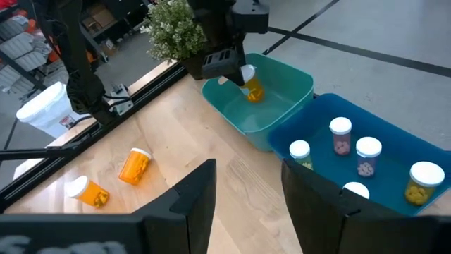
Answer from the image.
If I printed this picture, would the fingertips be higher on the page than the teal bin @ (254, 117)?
No
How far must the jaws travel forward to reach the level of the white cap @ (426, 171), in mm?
About 103 mm
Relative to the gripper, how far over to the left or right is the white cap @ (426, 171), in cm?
19.3 cm right
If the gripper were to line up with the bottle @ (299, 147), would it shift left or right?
Right
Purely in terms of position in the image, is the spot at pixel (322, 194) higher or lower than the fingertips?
Lower
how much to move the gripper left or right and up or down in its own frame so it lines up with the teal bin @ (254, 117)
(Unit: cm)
4.7 cm right; 8.7 cm down
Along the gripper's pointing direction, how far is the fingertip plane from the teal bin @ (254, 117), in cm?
About 34.7 cm
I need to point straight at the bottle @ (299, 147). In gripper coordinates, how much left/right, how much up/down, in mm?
88 mm right; 76 mm down
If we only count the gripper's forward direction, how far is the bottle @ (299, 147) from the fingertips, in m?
About 0.181 m
